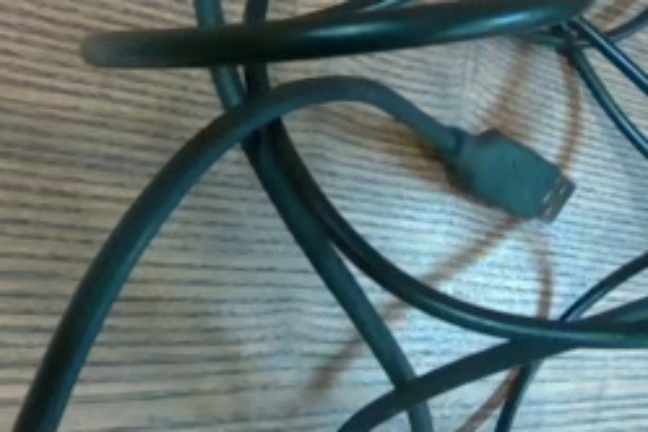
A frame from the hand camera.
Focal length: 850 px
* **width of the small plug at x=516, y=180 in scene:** 1.5 centimeters
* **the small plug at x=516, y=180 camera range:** 19.2 centimeters
